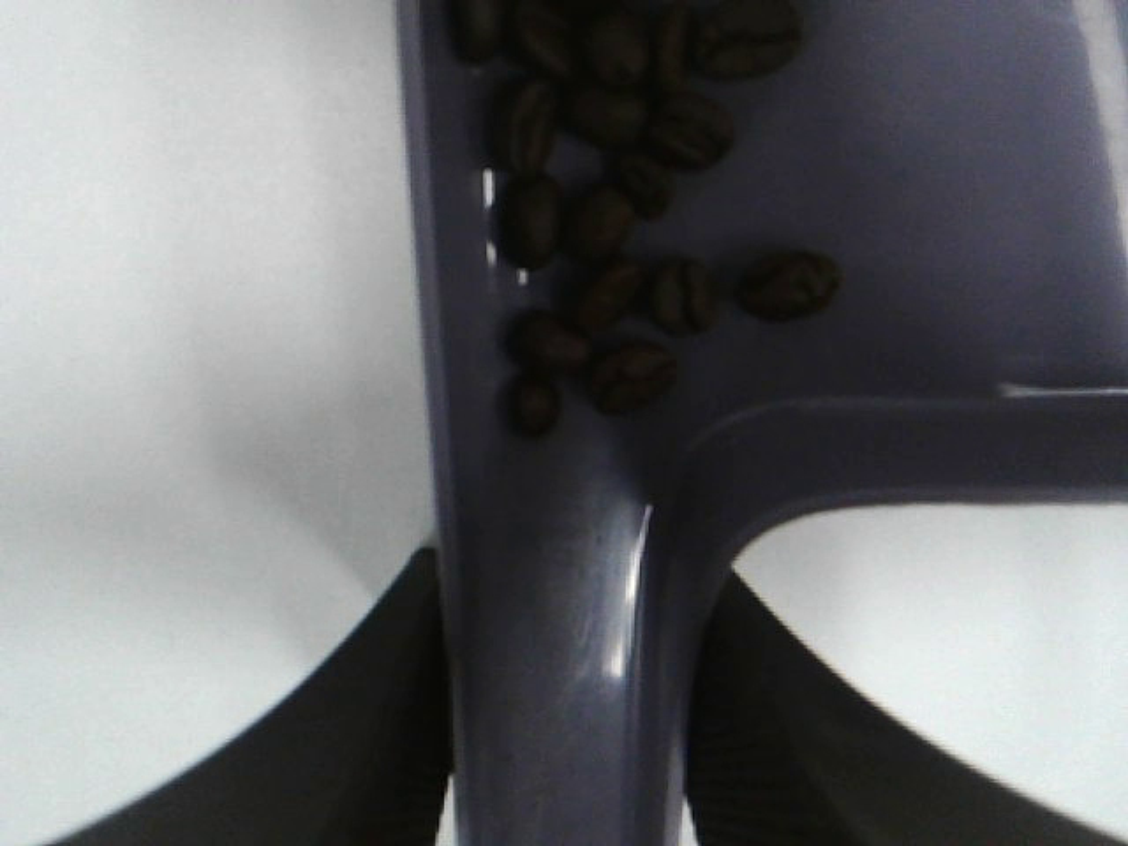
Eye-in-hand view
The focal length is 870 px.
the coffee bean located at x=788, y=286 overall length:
0.014 meters.
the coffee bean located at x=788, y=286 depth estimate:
0.122 meters.
